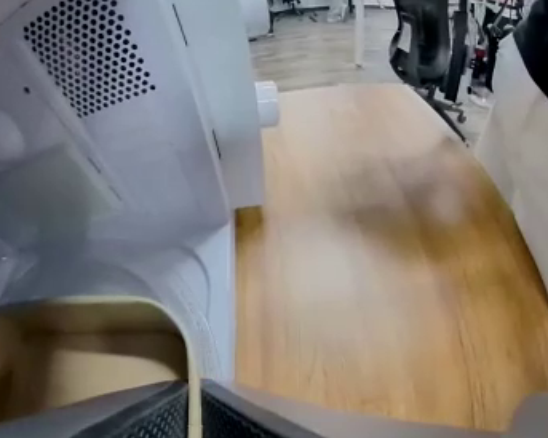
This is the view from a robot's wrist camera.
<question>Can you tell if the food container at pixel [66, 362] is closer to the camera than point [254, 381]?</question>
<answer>Yes</answer>
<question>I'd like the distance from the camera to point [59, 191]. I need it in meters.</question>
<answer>0.14 m.</answer>
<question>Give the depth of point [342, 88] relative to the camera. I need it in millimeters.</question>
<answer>Somewhere near 421 mm.</answer>
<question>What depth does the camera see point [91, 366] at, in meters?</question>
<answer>Maybe 0.10 m.</answer>
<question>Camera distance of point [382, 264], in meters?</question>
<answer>Approximately 0.22 m.</answer>
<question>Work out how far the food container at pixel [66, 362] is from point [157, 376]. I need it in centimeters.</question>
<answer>Roughly 6 cm in a straight line.</answer>
